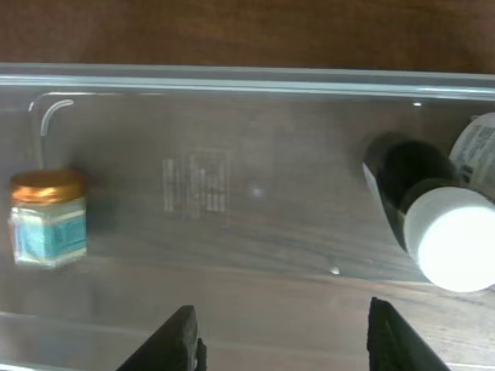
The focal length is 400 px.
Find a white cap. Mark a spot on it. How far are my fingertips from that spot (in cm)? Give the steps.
Where the fingertips would meet: pixel (266, 327), depth ≈ 9.5 cm
White cap: pixel (457, 228), depth ≈ 11.9 cm
Forward = object depth - fingertip depth = 11.9 - 9.5 = 2.4 cm
Right of the fingertips ≈ 5.8 cm
Down from the fingertips ≈ -2.1 cm
Distance = √(forward² + right² + down²) = √(2.4² + 5.8² + (-2.1)²) = 6.6 cm
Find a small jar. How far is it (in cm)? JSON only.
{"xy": [47, 226], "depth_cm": 22.1}
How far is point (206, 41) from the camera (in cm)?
23.0
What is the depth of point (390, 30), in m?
0.216
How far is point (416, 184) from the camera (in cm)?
14.4
